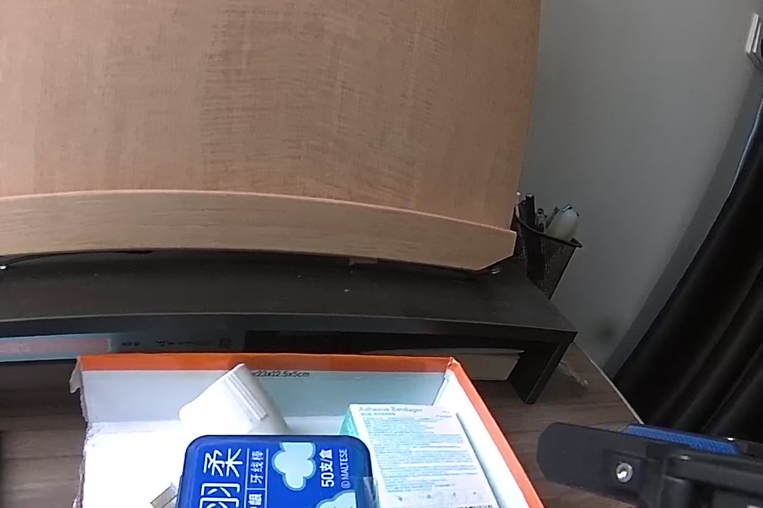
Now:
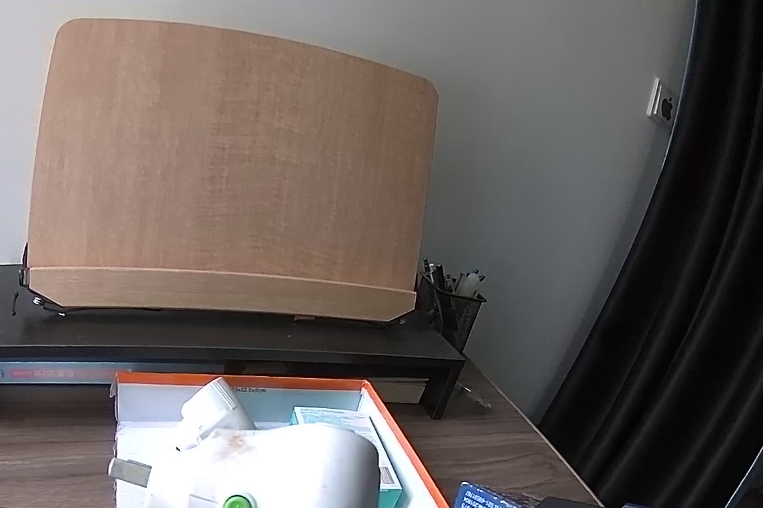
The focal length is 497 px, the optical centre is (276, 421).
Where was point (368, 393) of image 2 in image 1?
[455, 378]
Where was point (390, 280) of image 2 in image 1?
[483, 214]
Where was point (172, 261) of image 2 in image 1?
[167, 178]
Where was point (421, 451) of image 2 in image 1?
[519, 457]
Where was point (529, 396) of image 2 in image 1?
[606, 351]
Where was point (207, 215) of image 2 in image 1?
[221, 109]
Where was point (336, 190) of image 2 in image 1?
[413, 82]
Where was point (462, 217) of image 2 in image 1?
[551, 138]
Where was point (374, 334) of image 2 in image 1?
[462, 289]
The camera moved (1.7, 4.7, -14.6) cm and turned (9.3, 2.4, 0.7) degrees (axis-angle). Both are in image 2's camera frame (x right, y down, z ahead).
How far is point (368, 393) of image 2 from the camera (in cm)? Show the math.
In image 1: (455, 378)
Lens distortion: too large to triangulate
Depth by eye ≈ 44.8 cm
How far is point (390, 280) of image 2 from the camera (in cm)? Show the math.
In image 1: (483, 214)
Lens distortion: too large to triangulate
Depth by eye ≈ 49.0 cm
